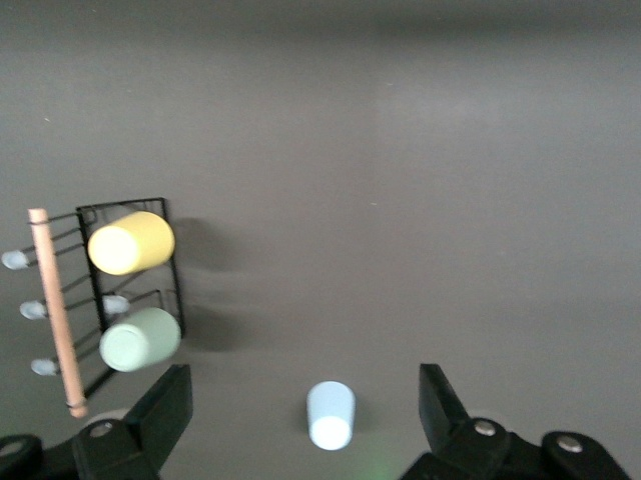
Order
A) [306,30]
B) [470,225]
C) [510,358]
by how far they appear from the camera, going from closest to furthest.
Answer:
[306,30], [470,225], [510,358]

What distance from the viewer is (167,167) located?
575 millimetres

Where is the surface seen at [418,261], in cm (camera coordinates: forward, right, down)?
(60.4, 14.8, 3.1)

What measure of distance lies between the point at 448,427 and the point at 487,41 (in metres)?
0.574

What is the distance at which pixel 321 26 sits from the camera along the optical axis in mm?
534

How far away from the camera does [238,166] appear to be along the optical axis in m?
0.574

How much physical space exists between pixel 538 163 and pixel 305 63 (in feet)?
1.216

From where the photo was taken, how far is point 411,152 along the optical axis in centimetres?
56.9

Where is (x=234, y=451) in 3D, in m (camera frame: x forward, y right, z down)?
(0.676, -0.155, 0.369)

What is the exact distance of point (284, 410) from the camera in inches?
25.93

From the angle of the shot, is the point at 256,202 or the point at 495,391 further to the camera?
the point at 495,391

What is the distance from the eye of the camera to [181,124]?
0.562 m

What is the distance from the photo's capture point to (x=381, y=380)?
2.123 ft

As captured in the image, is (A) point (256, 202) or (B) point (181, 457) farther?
(B) point (181, 457)

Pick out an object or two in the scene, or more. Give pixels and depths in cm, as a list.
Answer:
- holder (120, 208): 58.9 cm

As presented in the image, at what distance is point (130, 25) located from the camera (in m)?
0.535

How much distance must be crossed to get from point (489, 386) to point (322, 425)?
0.965 ft

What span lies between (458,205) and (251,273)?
33.3 cm
